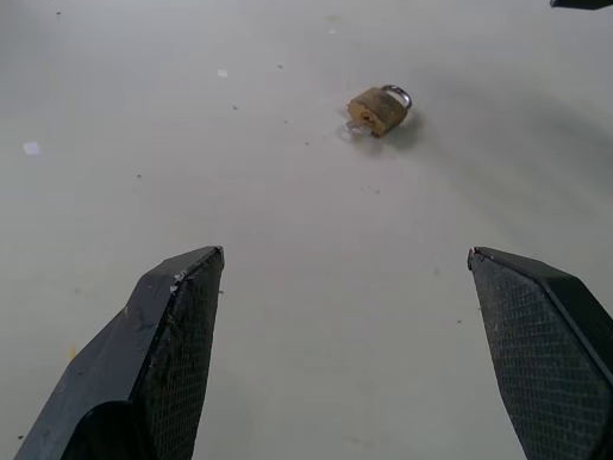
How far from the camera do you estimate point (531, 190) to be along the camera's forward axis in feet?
0.776

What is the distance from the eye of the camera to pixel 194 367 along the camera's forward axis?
0.079 meters

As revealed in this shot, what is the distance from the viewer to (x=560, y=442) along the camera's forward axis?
0.068 metres

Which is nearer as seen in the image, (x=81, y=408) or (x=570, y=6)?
(x=81, y=408)

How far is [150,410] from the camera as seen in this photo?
0.061 meters

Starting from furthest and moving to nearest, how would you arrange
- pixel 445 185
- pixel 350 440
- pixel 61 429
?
pixel 445 185 > pixel 350 440 > pixel 61 429

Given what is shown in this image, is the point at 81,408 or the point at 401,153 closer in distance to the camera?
the point at 81,408

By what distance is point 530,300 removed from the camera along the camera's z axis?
77mm

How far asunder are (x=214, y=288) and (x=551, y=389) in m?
0.062

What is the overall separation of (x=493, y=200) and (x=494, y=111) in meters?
0.077

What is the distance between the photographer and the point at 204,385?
84mm

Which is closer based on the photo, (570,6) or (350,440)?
(350,440)

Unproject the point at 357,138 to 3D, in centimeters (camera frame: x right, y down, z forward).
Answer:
(2.5, -4.4, 22.6)

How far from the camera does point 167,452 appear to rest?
66mm

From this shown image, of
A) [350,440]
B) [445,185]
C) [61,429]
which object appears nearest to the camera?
[61,429]

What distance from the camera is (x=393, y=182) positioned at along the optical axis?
8.42 inches

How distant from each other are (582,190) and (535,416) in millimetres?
211

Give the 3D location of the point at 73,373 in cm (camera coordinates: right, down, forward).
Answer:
(-3.1, 1.9, 6.3)

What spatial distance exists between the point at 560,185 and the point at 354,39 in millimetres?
145

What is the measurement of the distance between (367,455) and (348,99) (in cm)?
17.5

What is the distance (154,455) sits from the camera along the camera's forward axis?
0.204ft

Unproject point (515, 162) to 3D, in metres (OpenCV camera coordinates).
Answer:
(0.111, -0.036, 0.247)

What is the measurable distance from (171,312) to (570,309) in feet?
0.194
